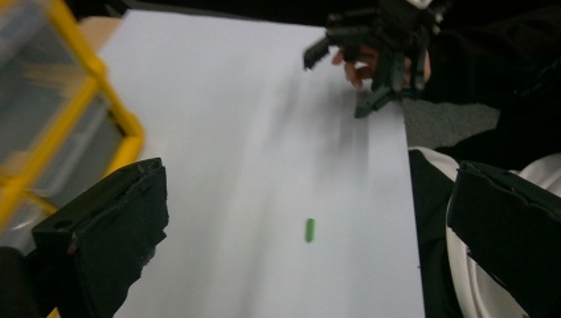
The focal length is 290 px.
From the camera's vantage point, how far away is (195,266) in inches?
11.67

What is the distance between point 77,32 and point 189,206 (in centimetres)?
19.8

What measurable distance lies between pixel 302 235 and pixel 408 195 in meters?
0.140

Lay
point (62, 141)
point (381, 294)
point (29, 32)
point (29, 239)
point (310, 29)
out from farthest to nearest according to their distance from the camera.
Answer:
point (310, 29) → point (381, 294) → point (62, 141) → point (29, 239) → point (29, 32)

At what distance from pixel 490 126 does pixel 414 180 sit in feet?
3.701

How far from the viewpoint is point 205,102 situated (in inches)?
16.58

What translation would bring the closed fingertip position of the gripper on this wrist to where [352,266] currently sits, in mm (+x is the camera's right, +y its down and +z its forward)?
(66, 106, 188)

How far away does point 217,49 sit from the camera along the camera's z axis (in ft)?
1.599

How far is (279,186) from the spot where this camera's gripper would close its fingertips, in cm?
23.8

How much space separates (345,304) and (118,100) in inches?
12.44

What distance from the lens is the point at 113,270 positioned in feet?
0.211

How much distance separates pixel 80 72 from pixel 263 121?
21.7cm

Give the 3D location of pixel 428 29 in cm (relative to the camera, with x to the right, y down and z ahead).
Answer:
(15.6, -13.7, 30.2)

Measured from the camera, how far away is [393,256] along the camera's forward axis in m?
0.308

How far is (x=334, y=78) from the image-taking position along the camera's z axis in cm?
45.4

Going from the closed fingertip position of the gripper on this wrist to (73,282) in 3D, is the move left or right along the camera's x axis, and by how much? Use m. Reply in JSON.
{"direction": "left", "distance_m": 0.050}

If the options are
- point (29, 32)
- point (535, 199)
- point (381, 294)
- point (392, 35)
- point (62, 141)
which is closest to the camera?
point (535, 199)

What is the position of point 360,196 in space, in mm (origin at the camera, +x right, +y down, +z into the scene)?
(96, 45, 345)

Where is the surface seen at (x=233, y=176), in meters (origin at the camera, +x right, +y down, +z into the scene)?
(-0.058, 0.021, 0.355)

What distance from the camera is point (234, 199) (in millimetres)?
339

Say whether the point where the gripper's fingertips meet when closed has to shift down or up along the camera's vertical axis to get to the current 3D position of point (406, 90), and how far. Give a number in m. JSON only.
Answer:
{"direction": "up", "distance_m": 0.079}

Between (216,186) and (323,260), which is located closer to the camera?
(323,260)

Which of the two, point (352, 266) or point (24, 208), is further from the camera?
point (352, 266)

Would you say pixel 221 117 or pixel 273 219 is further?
pixel 221 117

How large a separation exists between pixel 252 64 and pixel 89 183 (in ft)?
0.959

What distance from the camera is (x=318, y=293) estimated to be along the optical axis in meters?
0.287

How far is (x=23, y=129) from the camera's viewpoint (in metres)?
0.215
